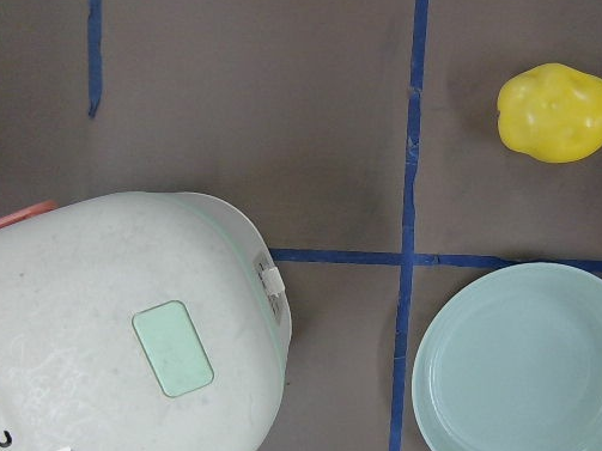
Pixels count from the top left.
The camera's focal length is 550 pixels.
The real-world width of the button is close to 1.0 inches.
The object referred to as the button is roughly 1.8 inches long.
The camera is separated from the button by 10.5 inches.
